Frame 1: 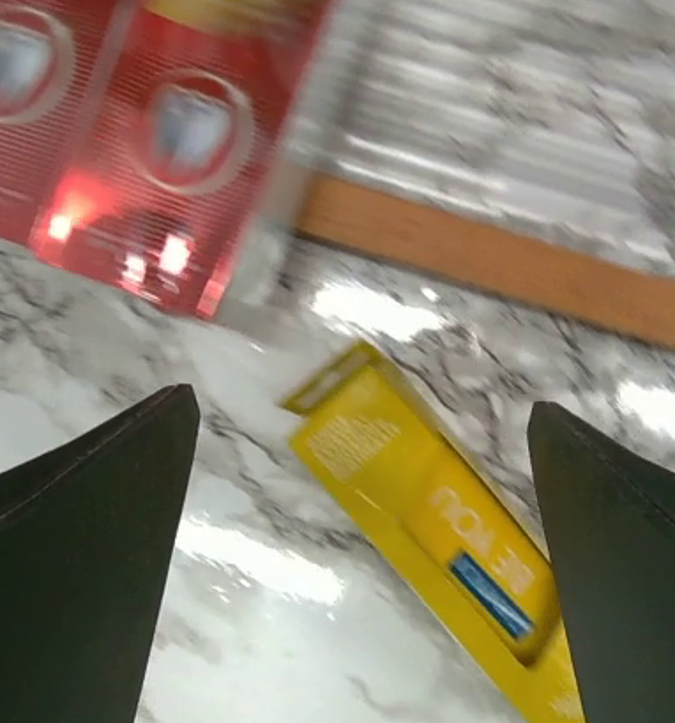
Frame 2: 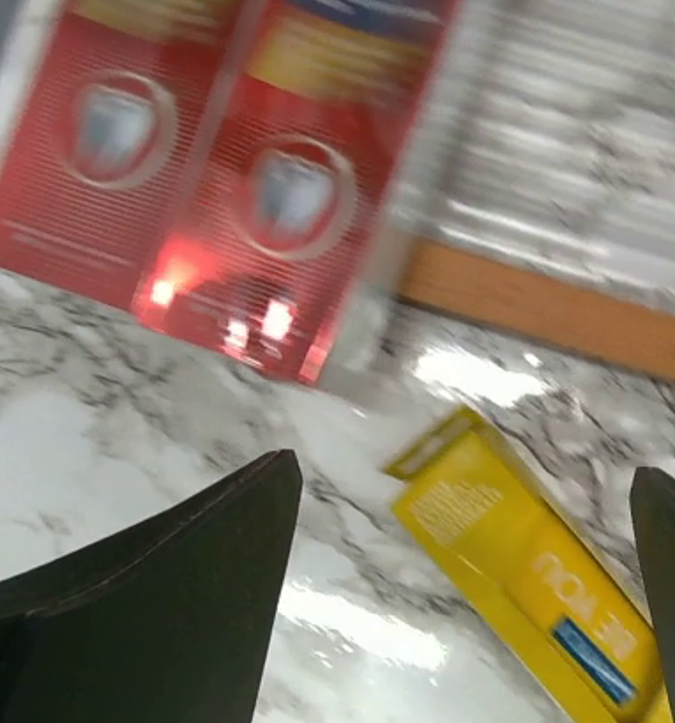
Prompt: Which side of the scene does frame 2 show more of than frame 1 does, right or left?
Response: Left

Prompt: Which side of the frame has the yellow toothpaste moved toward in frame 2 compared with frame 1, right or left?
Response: Right

